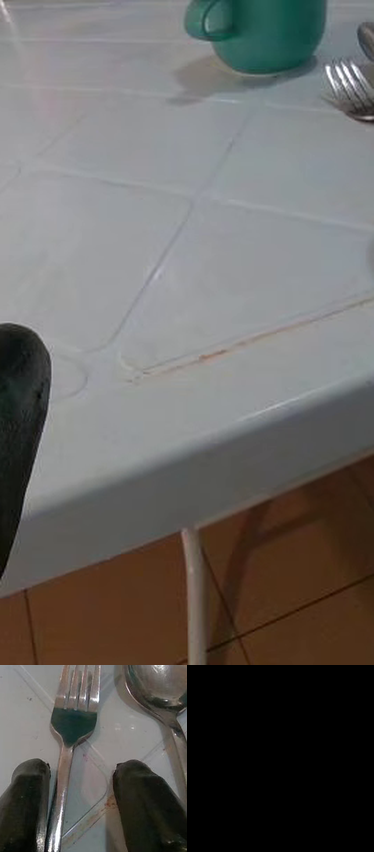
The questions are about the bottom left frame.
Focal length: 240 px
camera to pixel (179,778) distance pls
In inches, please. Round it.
Roughly 4 in.
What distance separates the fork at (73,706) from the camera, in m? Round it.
Estimated at 0.12 m.
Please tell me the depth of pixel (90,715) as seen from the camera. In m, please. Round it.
About 0.12 m.
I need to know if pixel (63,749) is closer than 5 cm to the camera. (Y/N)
N
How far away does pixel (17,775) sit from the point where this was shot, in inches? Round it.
3 in from the camera.
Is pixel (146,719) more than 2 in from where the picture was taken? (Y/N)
Y
